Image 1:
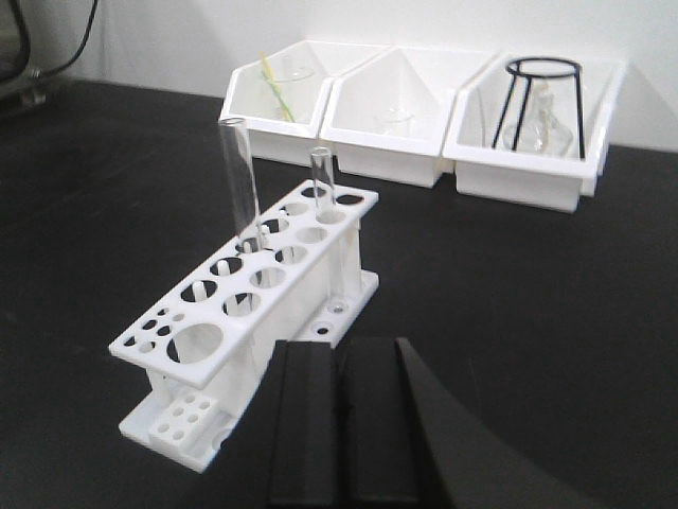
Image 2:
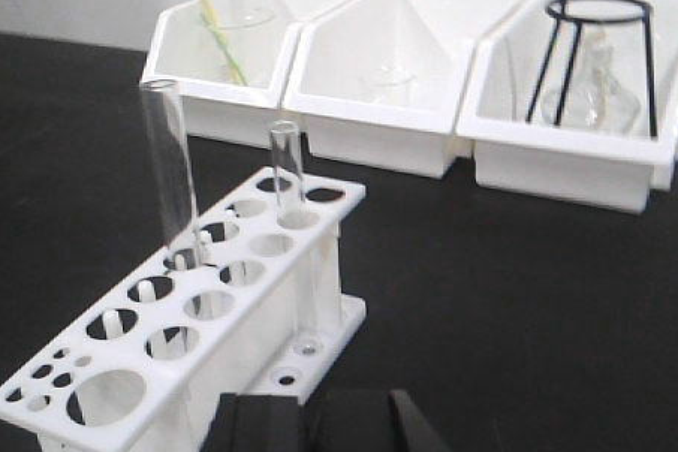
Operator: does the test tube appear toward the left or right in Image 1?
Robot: Left.
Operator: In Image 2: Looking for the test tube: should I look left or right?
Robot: Left.
